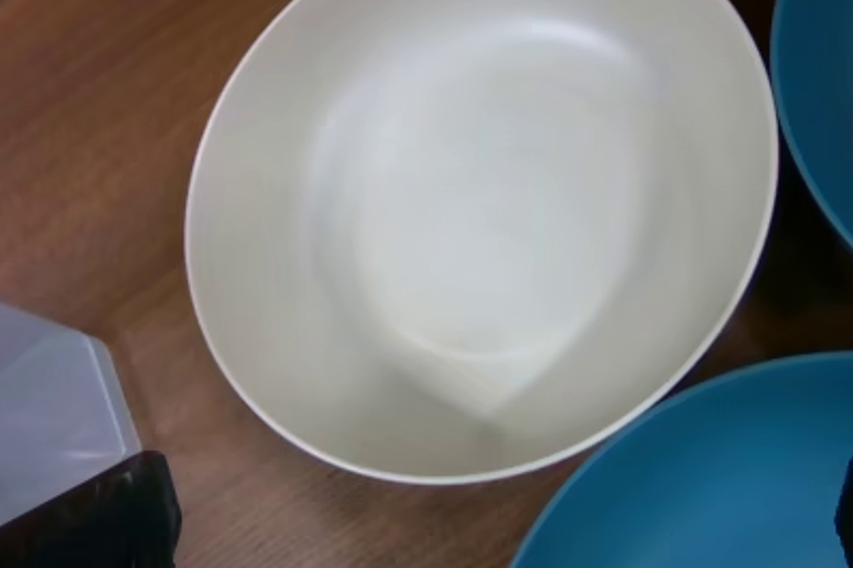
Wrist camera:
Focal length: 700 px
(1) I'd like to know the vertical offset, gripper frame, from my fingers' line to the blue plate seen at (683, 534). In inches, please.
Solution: 3.8 inches down
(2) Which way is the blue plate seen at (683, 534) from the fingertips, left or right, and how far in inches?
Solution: 1.8 inches to the right
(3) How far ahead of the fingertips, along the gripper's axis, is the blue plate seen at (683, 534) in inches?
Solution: about 3.1 inches
